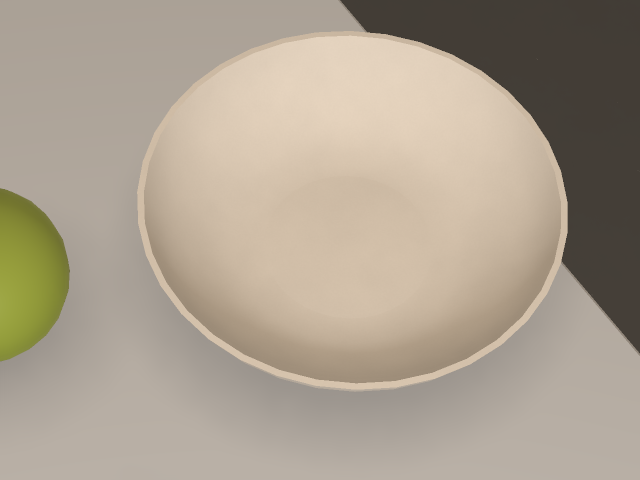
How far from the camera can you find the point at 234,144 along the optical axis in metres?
0.750

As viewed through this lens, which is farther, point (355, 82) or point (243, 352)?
point (355, 82)

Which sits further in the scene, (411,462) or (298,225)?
(298,225)

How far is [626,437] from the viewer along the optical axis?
2.273 feet

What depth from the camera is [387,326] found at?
0.713 m

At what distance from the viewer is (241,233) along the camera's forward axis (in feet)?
2.418

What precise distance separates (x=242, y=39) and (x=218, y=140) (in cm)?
8.4

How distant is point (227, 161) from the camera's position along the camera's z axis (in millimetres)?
747

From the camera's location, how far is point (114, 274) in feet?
2.386

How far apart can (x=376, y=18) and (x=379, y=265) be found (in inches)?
50.71

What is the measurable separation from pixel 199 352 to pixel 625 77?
1.342 meters

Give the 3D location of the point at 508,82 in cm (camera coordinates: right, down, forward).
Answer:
(23.6, -19.7, 193.6)

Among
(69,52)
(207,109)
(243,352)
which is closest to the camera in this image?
(243,352)

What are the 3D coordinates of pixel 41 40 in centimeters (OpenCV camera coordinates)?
(-14.4, -10.4, 80.1)

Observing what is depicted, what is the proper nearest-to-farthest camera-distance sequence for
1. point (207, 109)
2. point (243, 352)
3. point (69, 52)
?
1. point (243, 352)
2. point (207, 109)
3. point (69, 52)

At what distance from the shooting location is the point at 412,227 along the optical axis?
744 millimetres

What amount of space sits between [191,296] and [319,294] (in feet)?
0.210

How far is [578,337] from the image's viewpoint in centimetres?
71.9

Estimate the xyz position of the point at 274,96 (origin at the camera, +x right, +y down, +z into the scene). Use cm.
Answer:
(-2.2, -7.0, 75.8)

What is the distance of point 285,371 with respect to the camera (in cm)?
65.3

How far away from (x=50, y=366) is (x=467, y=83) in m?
0.240

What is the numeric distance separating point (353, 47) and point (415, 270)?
116 mm

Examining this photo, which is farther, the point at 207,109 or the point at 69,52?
the point at 69,52
